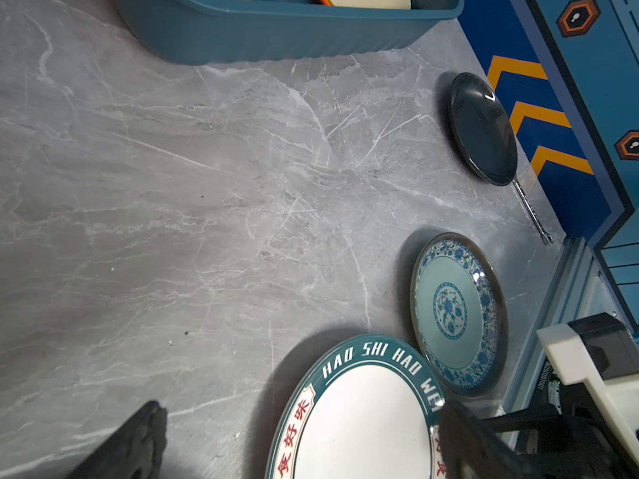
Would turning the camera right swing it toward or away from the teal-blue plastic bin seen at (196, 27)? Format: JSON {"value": "away from"}
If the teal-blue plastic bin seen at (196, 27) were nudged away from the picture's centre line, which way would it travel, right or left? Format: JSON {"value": "left"}
